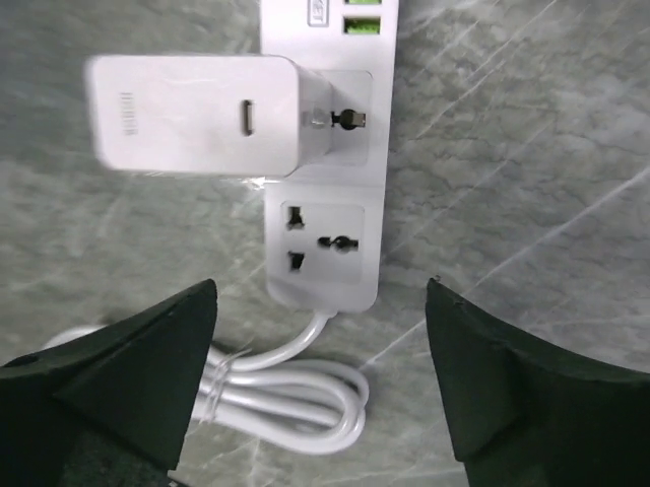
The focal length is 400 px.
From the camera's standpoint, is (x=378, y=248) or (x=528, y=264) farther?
(x=528, y=264)

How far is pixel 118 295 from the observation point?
0.742ft

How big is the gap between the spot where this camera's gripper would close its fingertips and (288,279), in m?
0.028

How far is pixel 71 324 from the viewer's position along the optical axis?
238mm

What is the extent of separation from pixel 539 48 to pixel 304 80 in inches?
4.44

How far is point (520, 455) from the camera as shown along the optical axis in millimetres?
72

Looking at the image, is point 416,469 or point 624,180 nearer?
point 624,180

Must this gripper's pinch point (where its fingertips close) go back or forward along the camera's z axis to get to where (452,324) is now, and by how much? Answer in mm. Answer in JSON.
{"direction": "back", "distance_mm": 36}

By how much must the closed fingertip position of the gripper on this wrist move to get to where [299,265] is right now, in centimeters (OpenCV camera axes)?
(-0.9, -0.8, 2.5)

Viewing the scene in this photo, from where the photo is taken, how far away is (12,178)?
8.29 inches

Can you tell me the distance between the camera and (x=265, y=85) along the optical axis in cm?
9.5

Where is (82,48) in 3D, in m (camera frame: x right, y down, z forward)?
(-0.116, -0.090, 0.183)

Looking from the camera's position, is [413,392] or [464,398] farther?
[413,392]

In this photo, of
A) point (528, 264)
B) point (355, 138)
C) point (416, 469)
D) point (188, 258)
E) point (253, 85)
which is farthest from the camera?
point (416, 469)

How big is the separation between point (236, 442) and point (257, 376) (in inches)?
3.10

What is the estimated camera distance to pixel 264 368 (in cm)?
20.6

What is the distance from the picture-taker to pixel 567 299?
19.0cm

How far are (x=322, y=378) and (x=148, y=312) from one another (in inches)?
4.51

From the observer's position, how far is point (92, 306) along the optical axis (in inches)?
9.11

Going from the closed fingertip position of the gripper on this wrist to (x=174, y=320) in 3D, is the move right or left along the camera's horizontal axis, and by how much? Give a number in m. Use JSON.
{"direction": "left", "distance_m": 0.040}

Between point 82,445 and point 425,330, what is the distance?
16.3 centimetres

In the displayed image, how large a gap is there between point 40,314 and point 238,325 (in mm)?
126

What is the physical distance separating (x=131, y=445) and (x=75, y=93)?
174mm

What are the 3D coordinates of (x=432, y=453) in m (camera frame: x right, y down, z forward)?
(0.058, 0.124, 0.232)

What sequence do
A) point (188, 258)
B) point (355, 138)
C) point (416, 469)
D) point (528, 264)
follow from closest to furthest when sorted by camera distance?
point (355, 138) → point (528, 264) → point (188, 258) → point (416, 469)

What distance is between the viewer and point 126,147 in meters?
0.104

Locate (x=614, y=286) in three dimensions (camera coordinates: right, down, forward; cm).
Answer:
(13.2, 2.1, 18.5)
